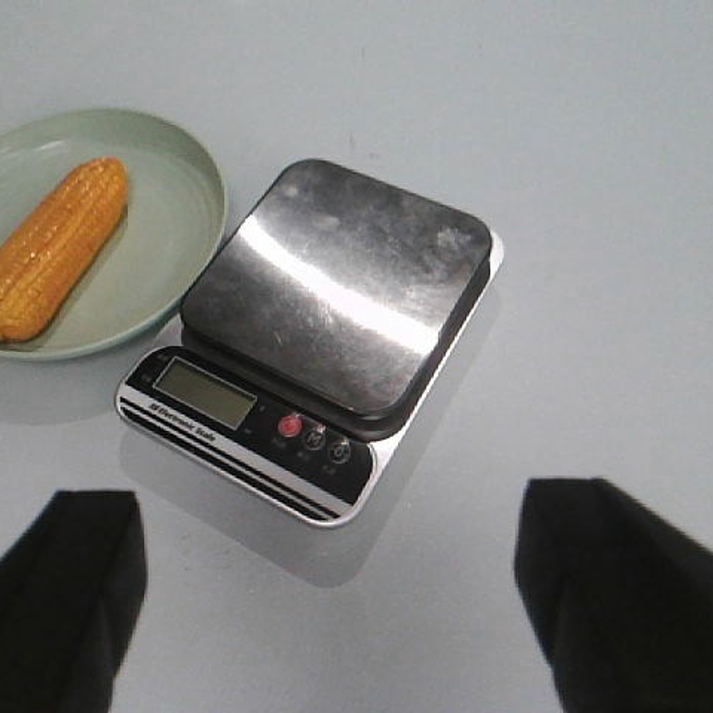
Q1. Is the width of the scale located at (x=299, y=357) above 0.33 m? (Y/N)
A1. N

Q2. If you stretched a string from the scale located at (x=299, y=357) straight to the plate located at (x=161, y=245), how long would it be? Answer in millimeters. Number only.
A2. 140

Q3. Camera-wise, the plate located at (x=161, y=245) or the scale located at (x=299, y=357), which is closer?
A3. scale

